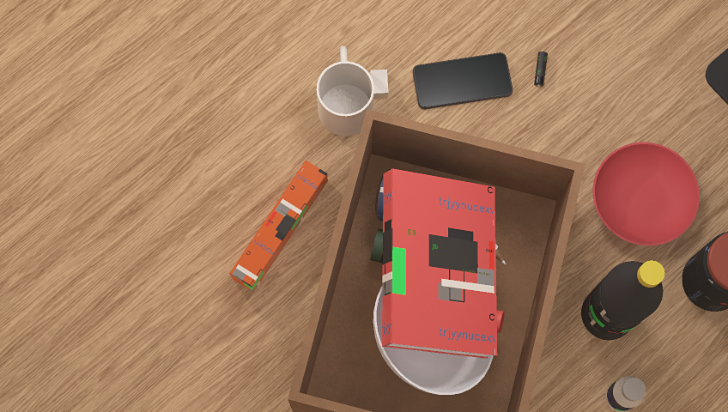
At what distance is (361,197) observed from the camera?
2.015 meters

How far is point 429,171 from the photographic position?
202.5 centimetres

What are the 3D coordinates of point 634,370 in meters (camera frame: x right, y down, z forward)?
(0.380, 0.231, 1.962)

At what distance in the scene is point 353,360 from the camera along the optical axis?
6.426 ft

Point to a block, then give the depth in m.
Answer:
(379, 82), 2.039 m

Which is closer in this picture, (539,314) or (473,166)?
(539,314)

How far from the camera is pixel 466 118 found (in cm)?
204.8

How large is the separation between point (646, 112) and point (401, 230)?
1.574 ft

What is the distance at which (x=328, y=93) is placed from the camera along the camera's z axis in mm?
2051

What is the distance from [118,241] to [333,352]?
1.137 feet

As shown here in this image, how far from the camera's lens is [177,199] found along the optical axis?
6.611 ft

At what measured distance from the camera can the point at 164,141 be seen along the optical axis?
2.036 metres

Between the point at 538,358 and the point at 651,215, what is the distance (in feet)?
1.117

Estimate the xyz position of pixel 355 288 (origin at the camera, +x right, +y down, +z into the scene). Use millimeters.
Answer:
(-12, 118, 1983)

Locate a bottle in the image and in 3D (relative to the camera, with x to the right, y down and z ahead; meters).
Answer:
(623,299), at (0.328, 0.118, 1.768)

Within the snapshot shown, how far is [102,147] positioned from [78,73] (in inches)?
4.73

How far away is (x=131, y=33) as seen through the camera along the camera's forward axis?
2.075 meters
